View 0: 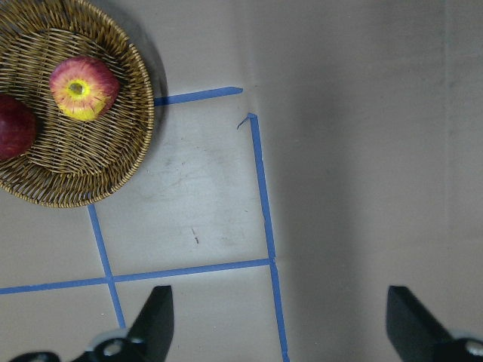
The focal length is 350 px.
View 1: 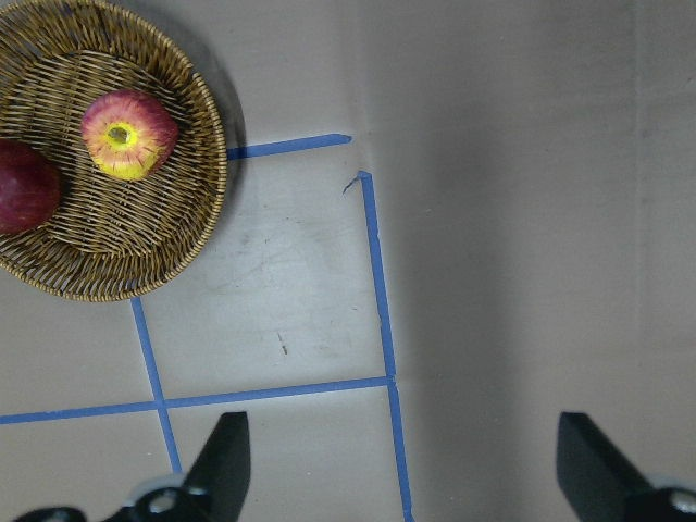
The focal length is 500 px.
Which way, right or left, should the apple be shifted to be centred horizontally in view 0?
right
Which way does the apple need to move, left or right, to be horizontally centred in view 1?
right
